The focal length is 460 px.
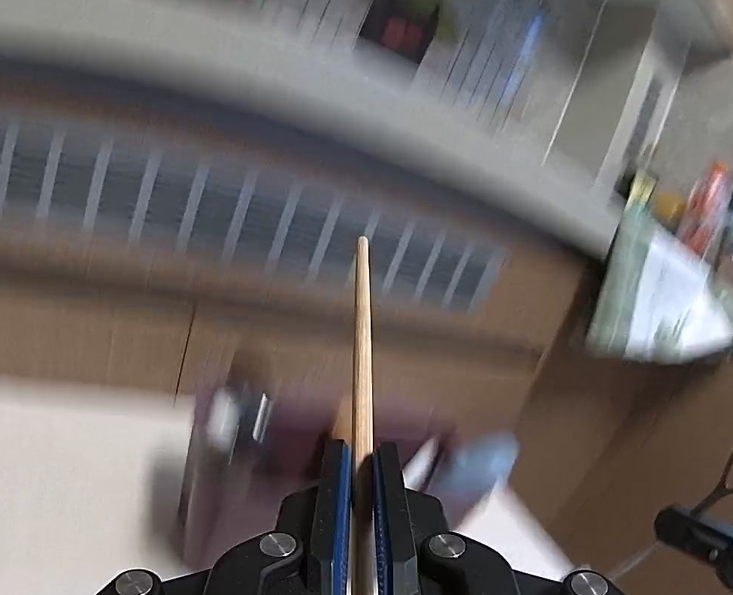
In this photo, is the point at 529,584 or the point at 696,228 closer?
the point at 529,584

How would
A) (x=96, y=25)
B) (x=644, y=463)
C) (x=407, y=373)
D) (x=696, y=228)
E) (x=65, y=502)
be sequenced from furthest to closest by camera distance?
(x=696, y=228) → (x=644, y=463) → (x=407, y=373) → (x=65, y=502) → (x=96, y=25)

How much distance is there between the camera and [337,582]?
0.070 meters

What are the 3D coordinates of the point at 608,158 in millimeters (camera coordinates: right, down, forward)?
(600, -354, 1006)

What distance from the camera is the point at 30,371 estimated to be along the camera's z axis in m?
0.312

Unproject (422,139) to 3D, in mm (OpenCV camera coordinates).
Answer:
(44, -126, 352)

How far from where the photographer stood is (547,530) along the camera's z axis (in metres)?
0.913

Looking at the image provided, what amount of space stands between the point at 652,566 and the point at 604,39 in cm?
128.8

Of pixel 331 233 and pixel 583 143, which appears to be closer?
pixel 331 233

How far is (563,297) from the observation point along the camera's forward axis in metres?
0.553

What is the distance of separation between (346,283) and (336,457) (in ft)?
1.016

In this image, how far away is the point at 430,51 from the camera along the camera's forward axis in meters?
0.911

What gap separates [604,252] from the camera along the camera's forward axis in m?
0.524

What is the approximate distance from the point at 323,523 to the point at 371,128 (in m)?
0.303

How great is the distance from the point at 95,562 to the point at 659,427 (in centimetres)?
92.7

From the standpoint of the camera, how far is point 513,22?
94.7 cm

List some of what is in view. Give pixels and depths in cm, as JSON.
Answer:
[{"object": "long wooden chopstick", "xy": [361, 350], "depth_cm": 15.0}]

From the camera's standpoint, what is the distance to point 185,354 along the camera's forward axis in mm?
375
